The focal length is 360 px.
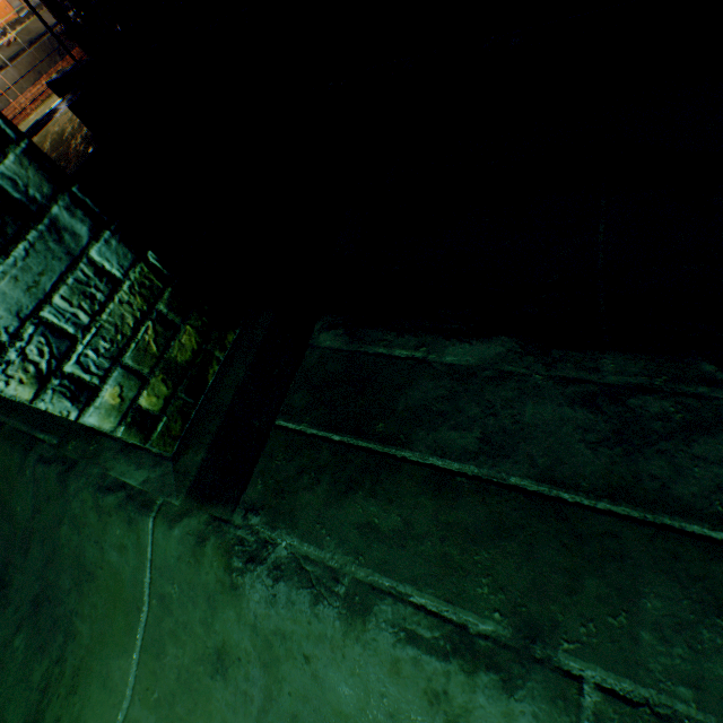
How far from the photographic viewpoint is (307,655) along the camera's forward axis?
0.94 m

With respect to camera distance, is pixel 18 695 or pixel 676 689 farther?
pixel 18 695

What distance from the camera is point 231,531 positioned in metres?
1.09

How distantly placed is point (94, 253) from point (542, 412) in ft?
3.72

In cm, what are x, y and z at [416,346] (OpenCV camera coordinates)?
(18, -5, 119)

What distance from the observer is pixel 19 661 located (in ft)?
4.77

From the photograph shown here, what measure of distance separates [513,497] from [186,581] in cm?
102

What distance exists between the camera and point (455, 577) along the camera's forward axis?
847mm

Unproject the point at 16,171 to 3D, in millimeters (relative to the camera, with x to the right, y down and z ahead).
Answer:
(-619, -341, 648)

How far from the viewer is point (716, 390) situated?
86cm

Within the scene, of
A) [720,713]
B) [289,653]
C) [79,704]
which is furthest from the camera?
[79,704]

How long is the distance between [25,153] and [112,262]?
0.23m

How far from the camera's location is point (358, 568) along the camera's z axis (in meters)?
0.93

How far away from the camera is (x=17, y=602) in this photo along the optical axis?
1567 mm

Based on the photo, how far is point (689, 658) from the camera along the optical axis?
67cm

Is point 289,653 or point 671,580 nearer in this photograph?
point 671,580

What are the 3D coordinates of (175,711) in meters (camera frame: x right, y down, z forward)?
(-0.58, 1.09, 1.13)

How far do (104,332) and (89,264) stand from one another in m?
0.15

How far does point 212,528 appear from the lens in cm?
112

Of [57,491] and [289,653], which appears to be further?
[57,491]

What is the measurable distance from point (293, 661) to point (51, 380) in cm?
91

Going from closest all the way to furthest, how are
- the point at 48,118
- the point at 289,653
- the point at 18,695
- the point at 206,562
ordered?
1. the point at 289,653
2. the point at 206,562
3. the point at 18,695
4. the point at 48,118

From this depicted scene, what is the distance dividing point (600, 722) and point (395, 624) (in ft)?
1.32
